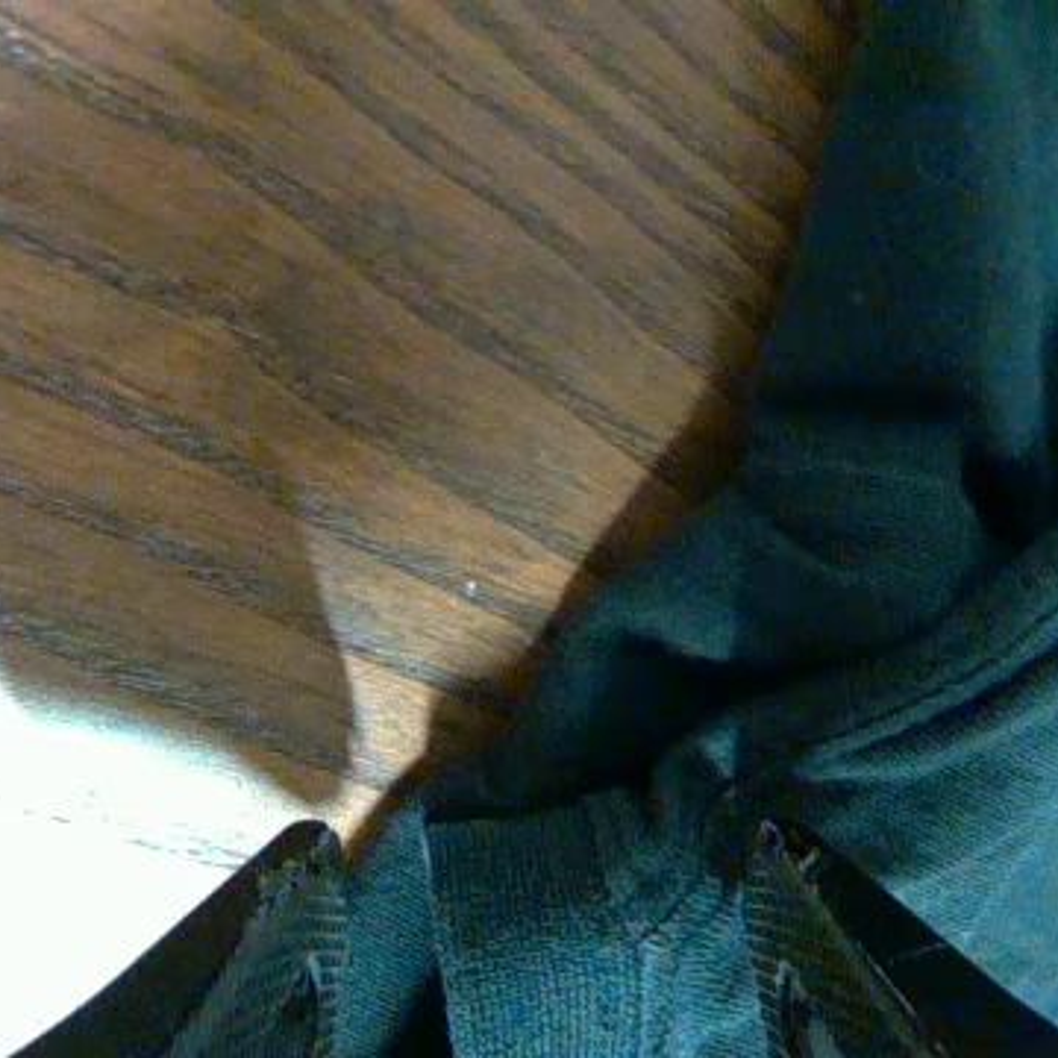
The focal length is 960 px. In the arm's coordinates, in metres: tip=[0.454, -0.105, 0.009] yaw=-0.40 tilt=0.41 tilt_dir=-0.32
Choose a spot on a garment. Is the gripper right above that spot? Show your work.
Garment: at (1047, 636)
Where the gripper would land: (537, 868)
Offset right in the picture ≈ 0.058 m
Offset up in the picture ≈ 0.018 m
Picture right, in the arm's axes = (cos(yaw), sin(yaw)) = (cos(-0.40), sin(-0.40)) = (0.921, -0.389)
Picture up, in the arm's axes = (-sin(yaw), cos(yaw)) = (0.389, 0.921)
Move = offset right × picture right + offset up × picture up = 0.058 × (0.921, -0.389) + 0.018 × (0.389, 0.921) = (0.060, -0.006) m
New position = tip + move = (0.454, -0.105) + (0.060, -0.006) = (0.514, -0.111) m
Length of the move = √(0.060² + (-0.006)²) = 0.060 m
Lined up (within 0.02 m)? 0.060 ≥ 0.02, so no
